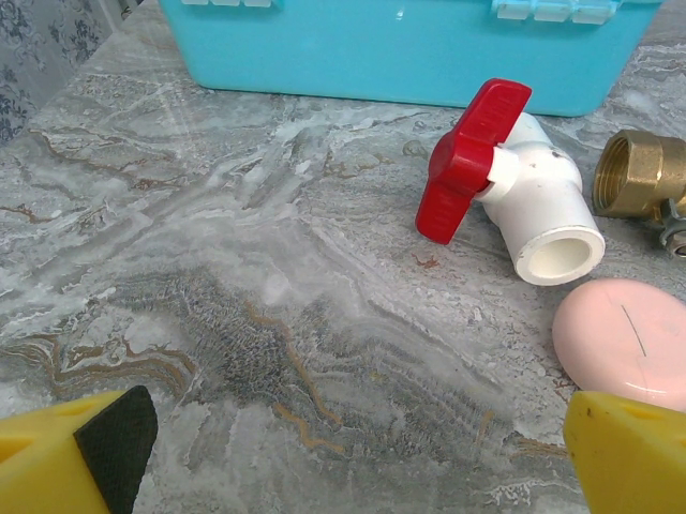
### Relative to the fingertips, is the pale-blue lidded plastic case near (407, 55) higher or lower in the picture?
Higher

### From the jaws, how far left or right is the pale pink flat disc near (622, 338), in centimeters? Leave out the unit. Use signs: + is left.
-8.9

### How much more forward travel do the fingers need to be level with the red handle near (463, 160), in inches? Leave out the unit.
3.6

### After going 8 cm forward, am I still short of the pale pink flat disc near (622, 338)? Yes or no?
No

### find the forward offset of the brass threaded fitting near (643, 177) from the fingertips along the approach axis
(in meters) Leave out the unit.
0.097

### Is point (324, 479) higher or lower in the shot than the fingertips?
Lower

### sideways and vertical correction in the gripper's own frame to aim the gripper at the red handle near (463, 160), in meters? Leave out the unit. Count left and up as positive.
(-0.042, 0.036)

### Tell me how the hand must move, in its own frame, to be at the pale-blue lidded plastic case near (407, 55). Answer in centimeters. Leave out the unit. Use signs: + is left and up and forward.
(-2.8, 7.3, 17.7)

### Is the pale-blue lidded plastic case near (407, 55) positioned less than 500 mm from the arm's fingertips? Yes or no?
Yes

